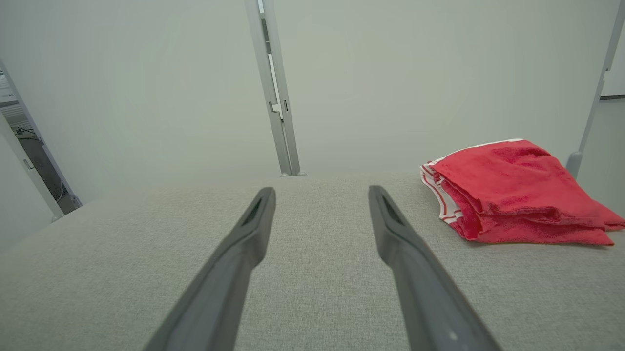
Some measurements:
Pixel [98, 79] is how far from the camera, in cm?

83.8 centimeters or so.

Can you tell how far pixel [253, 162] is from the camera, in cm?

Its depth is about 90.7 centimeters.

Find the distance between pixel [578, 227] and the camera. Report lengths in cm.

Somewhere near 26.1 centimeters.

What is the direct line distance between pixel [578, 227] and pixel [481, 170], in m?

Around 0.117 meters.

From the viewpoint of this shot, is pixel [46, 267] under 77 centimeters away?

Yes.

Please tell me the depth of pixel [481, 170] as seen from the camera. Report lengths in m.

Pixel [481, 170] sits about 0.320 meters away.

